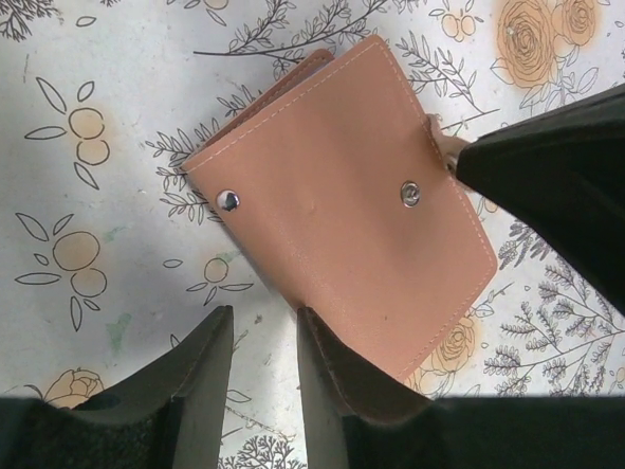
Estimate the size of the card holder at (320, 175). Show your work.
Actual span ≈ 10.8 cm
Opposite edges: (269, 90), (455, 323)
Apparent span = √((455 - 269)² + (323 - 90)²) = 298 px
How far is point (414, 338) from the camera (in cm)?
16.3
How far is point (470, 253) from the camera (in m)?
0.170
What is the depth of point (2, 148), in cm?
12.1
